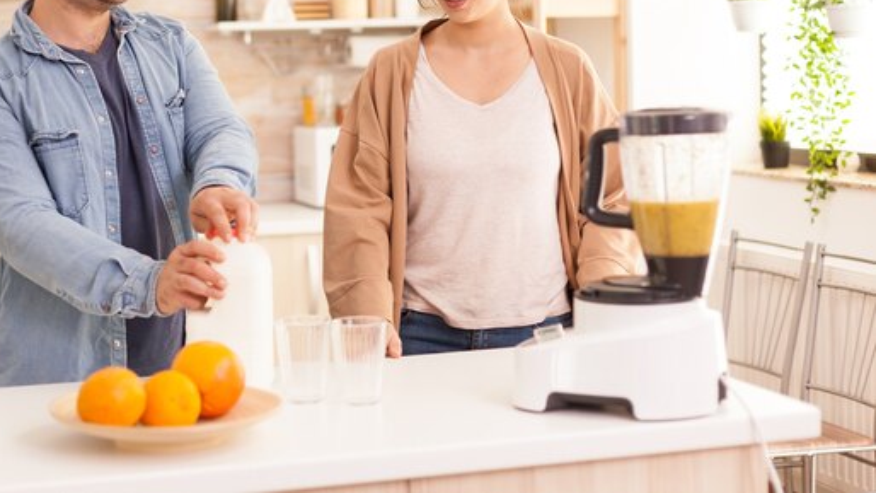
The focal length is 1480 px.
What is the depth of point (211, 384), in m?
1.754
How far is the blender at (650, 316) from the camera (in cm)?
188.4
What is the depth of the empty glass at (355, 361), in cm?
192.3
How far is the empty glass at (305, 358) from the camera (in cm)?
193.5
